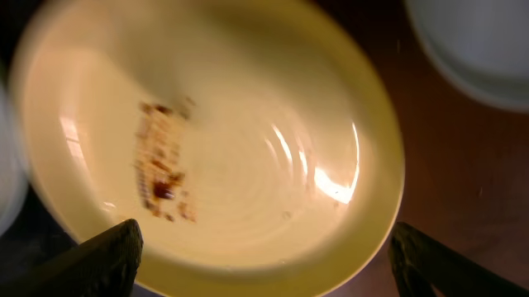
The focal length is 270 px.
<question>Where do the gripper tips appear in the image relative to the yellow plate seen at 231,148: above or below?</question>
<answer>In the image, the gripper tips are below the yellow plate seen at 231,148.</answer>
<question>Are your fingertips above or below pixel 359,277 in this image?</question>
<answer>The fingertips appear above pixel 359,277 in the image.</answer>
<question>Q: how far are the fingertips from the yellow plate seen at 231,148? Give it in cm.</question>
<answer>The distance from the fingertips to the yellow plate seen at 231,148 is 6 centimetres.</answer>
